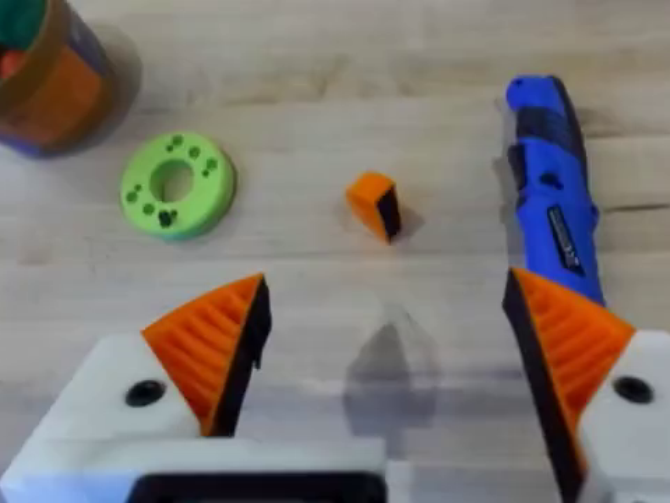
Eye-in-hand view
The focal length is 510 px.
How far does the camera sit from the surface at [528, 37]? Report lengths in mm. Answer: 419 mm.
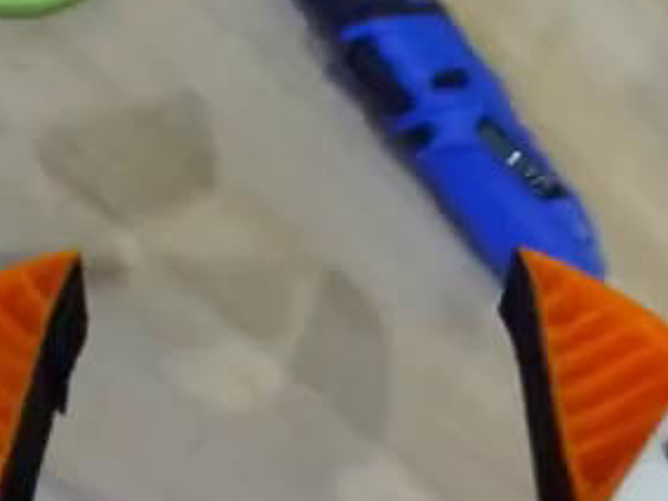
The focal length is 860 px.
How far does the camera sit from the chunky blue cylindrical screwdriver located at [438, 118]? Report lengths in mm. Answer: 340 mm.
